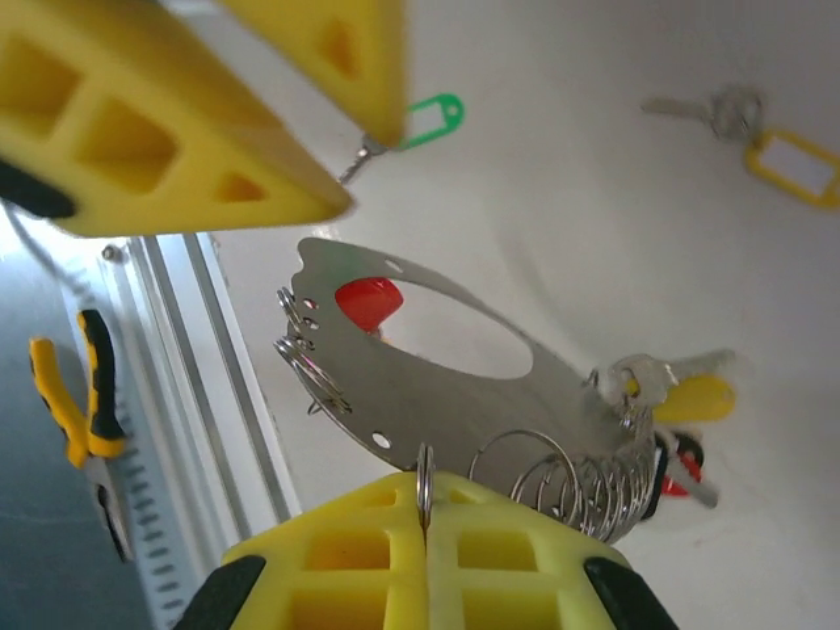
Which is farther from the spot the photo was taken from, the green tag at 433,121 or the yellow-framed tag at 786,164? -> The green tag is the farther one.
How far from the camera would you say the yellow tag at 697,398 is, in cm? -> Approximately 24 cm.
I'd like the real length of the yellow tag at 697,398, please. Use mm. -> About 32 mm.
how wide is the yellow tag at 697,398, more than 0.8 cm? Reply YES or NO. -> YES.
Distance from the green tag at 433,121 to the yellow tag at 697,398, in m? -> 0.19 m
